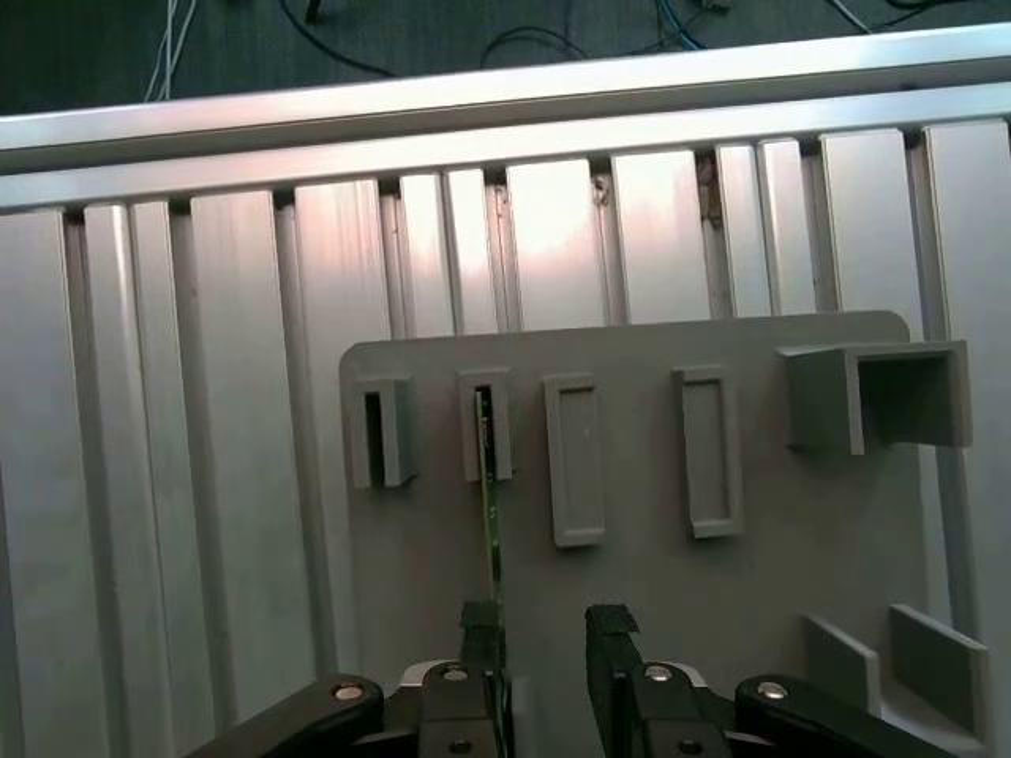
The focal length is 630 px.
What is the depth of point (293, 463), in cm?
23.3
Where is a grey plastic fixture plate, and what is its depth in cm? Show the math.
Position in the image: (661, 490)
Endpoints: (354, 565), (922, 532)
Size in the image = sqrt((922 - 354)**2 + (565 - 532)**2) = 569 px
True size ~ 20.5 cm
Distance from the camera = focal length * true size / size in the image = 630 * 20.5 / 569 = 22.7 cm
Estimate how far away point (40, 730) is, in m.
0.231
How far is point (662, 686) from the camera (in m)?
0.115
